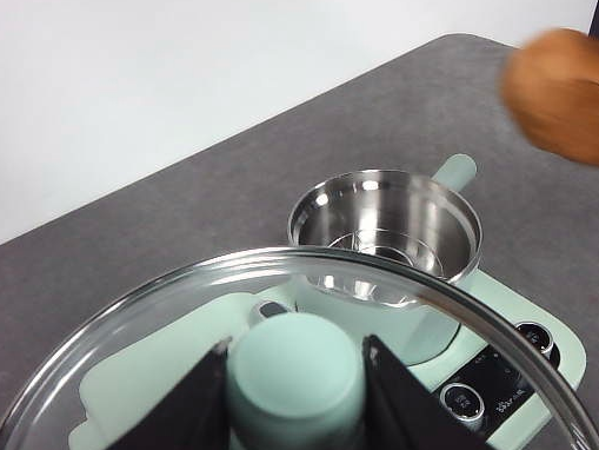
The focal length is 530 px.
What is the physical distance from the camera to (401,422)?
0.085m

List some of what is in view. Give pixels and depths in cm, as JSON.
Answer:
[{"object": "potato", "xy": [581, 98], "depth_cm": 22.3}, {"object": "lid", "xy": [146, 323], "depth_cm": 17.5}]

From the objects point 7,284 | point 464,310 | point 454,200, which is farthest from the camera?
point 7,284

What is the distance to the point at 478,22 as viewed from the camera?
44.08 inches

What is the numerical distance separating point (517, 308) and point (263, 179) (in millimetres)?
385

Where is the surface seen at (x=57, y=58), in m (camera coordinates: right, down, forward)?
(-0.274, -0.188, 0.607)

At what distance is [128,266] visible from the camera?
62.3 centimetres

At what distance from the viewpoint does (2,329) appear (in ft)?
1.850

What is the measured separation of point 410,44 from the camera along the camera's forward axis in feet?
3.301

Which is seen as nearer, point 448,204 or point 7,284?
point 448,204

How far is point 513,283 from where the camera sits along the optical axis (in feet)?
1.880

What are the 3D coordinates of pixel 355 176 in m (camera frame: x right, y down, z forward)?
(0.051, -0.044, 0.484)

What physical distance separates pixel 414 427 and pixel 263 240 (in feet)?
1.852

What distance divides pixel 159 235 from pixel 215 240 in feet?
0.242

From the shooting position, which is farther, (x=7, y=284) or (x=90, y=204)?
(x=90, y=204)

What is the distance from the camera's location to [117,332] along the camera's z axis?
0.168 meters

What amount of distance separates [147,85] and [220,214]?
19.4 centimetres

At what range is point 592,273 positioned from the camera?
57.6 cm
